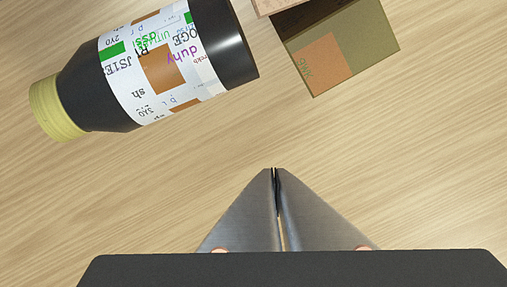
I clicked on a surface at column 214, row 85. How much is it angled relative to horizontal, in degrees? 35°.
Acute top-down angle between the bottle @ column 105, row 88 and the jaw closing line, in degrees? 22°.
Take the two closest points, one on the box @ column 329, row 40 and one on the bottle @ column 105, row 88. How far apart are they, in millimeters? 13 millimeters.
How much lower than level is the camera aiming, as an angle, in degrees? 64°.
